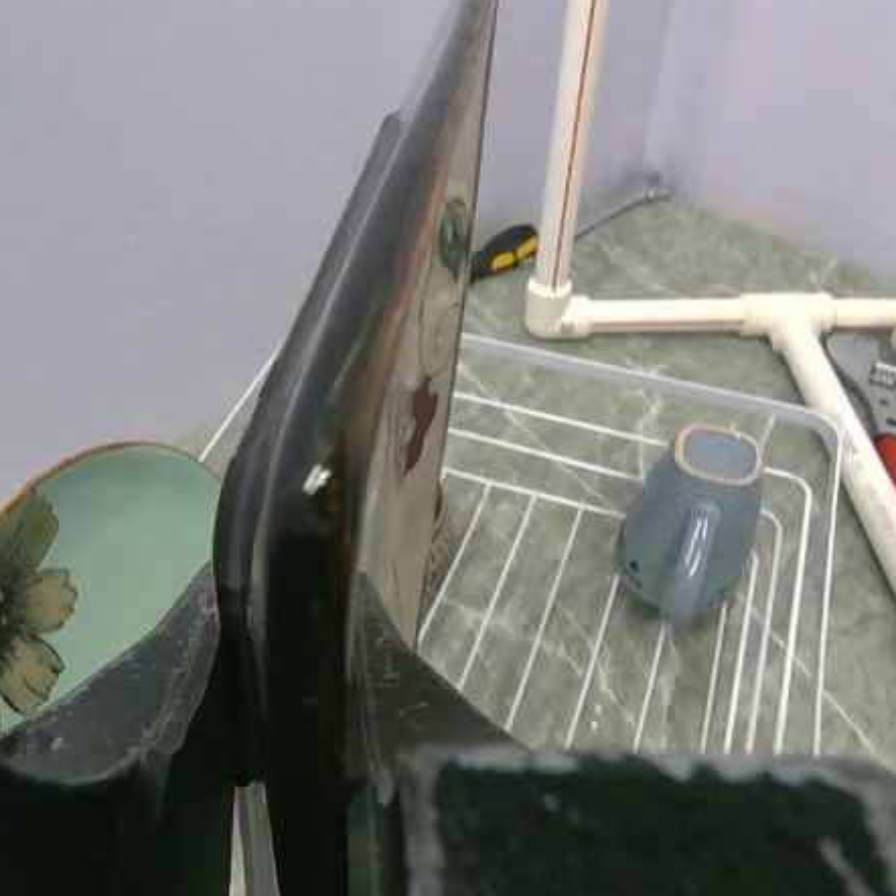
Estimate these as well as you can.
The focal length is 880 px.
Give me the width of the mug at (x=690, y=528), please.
6.3 cm.
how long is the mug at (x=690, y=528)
10.2 cm.
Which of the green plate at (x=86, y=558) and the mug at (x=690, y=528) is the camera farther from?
The mug.
